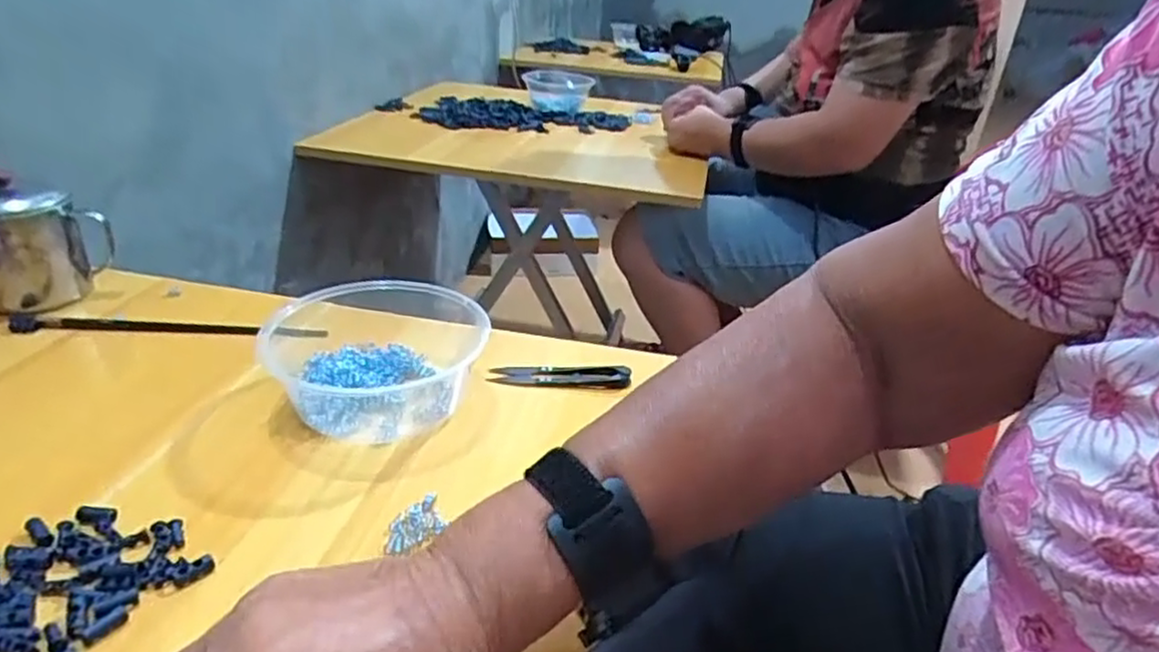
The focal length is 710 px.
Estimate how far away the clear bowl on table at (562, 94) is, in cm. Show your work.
Edge pixels: (521, 77), (595, 84)
True size ≈ 14.2 cm
Size in pixels = sqrt((595 - 521)^2 + (84 - 77)^2) = 74 px
Depth = focal length * true size / size in pixels = 710 * 14.2 / 74 = 136.2 cm
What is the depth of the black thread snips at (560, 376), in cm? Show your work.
Edge pixels: (492, 377), (631, 376)
True size ≈ 10.4 cm
Size in pixels = sqrt((631 - 492)^2 + (377 - 376)^2) = 139 px
Depth = focal length * true size / size in pixels = 710 * 10.4 / 139 = 53.1 cm
